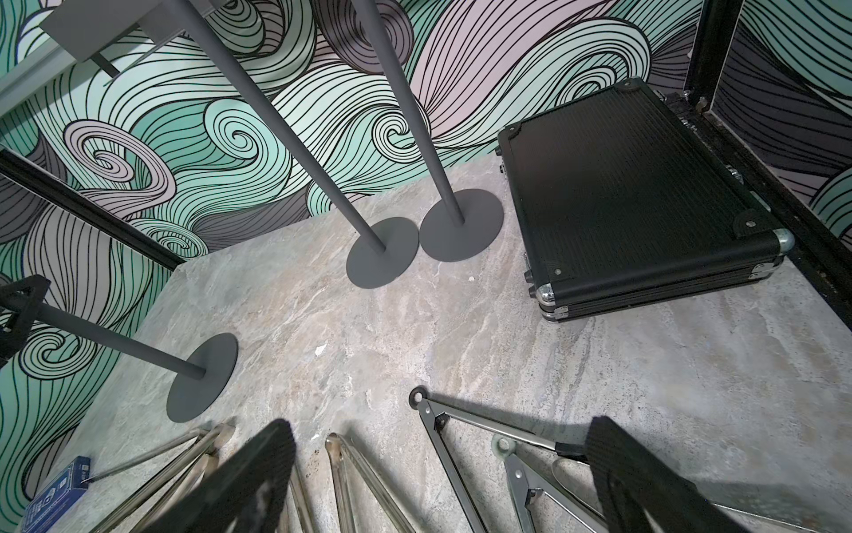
**Which half of the photo should I crop off to keep the black case at 643,226, right or left?**
left

**Turning the image 90 degrees counterclockwise, in which half would the black case at 643,226 land, bottom or top?**
top

